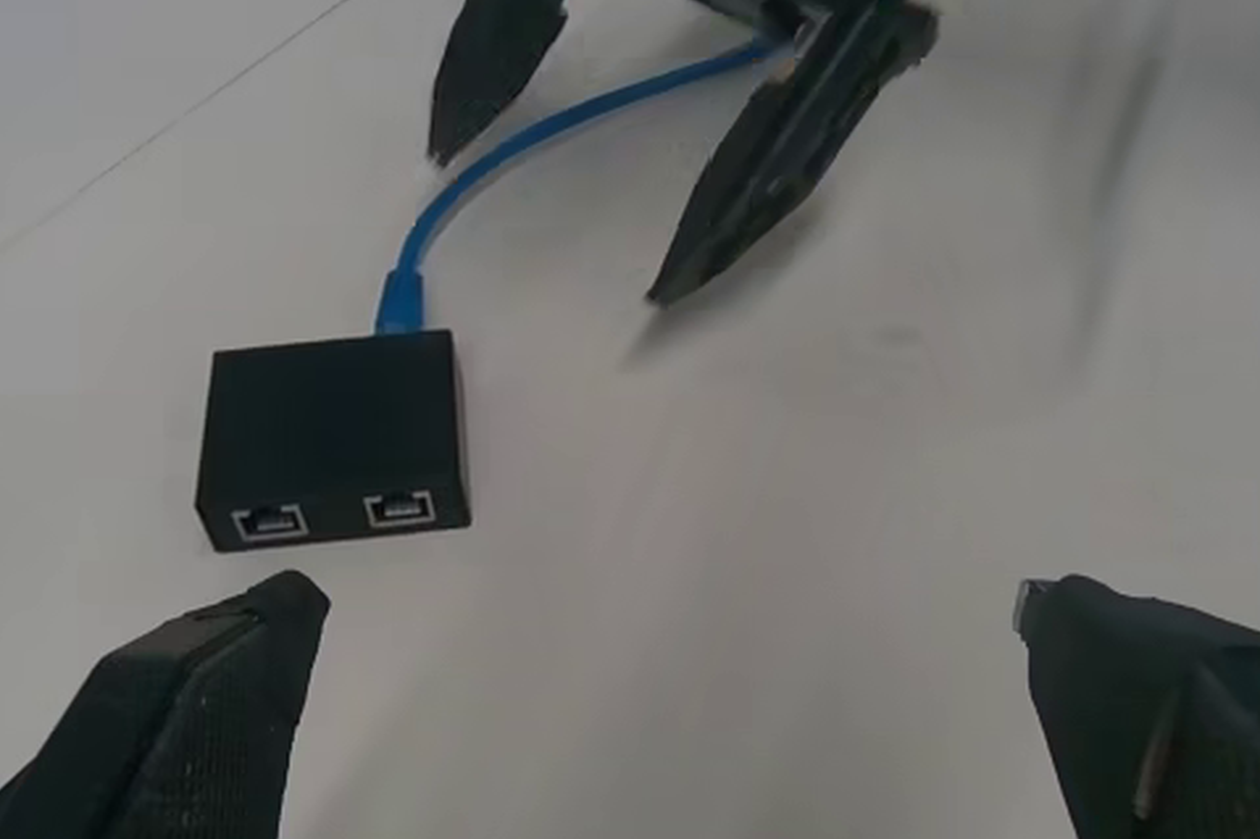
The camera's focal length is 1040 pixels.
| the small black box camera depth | 21 cm |
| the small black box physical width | 5 cm |
